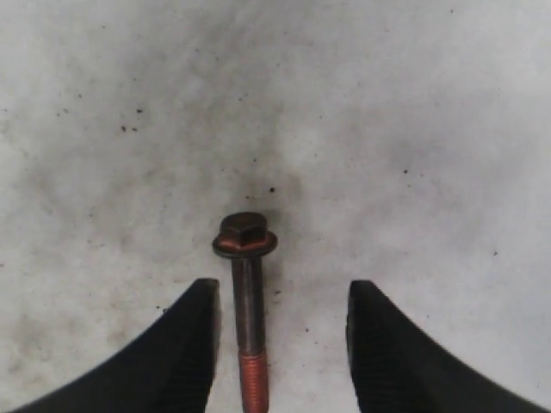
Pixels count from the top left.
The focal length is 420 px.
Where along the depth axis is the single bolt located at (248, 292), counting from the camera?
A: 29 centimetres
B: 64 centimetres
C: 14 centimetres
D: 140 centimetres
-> C
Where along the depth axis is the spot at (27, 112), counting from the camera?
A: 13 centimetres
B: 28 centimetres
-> A
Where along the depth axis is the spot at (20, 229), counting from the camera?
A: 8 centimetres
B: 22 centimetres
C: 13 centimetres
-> C
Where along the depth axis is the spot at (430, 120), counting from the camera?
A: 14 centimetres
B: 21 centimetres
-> A
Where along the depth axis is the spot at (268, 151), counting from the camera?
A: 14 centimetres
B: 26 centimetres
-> A
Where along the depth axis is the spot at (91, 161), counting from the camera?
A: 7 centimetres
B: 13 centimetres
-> B
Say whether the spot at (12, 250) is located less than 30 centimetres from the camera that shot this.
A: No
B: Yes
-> B
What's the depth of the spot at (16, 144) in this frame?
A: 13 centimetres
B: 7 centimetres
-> A
